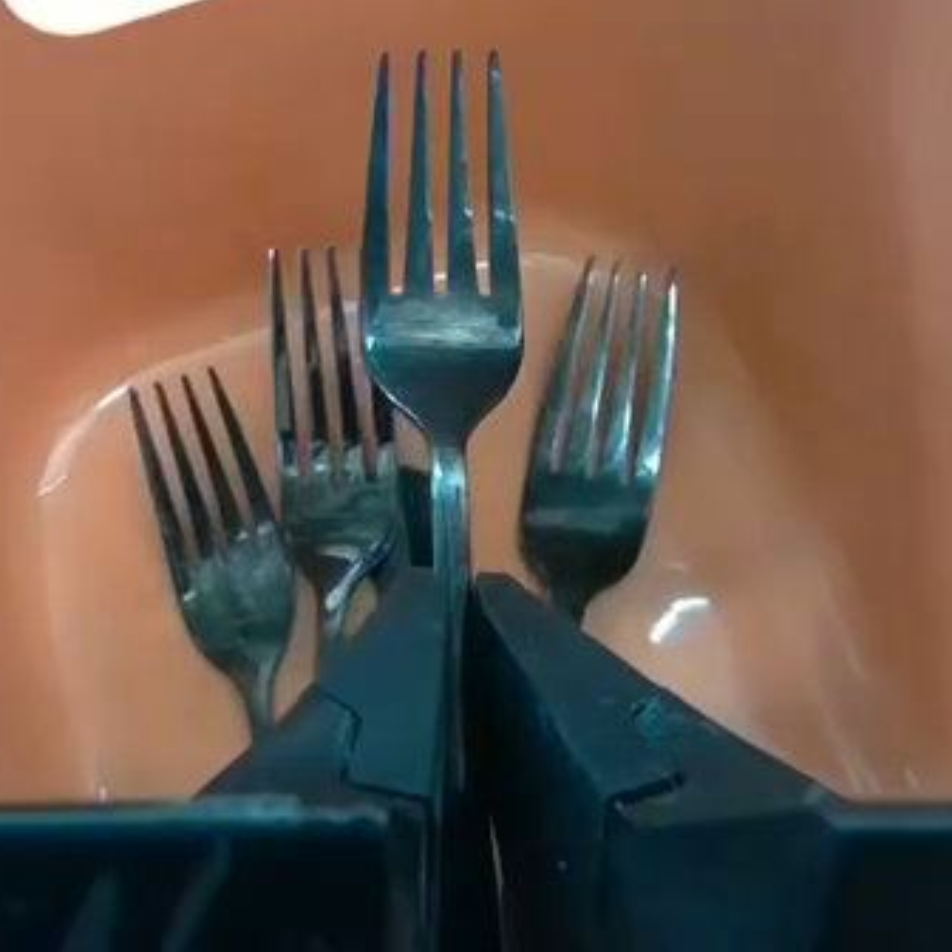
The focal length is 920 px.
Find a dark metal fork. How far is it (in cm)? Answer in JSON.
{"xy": [338, 485], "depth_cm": 18.3}
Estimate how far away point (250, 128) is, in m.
0.171
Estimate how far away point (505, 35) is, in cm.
16.1
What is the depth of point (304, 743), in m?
0.065
